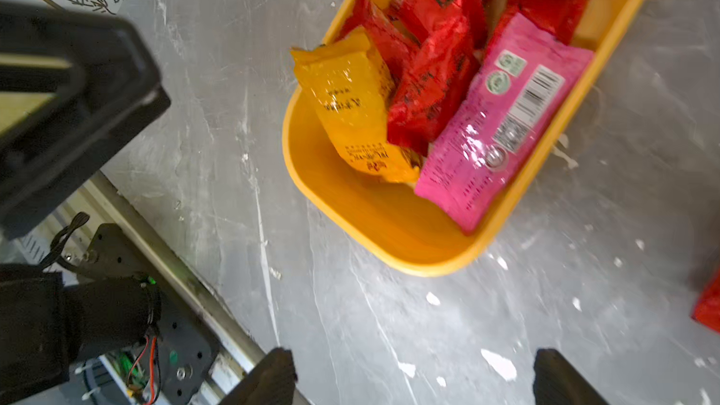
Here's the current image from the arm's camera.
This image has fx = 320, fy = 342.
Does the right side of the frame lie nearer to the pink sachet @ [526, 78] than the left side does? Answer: yes
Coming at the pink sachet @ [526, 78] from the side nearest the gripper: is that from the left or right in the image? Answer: left
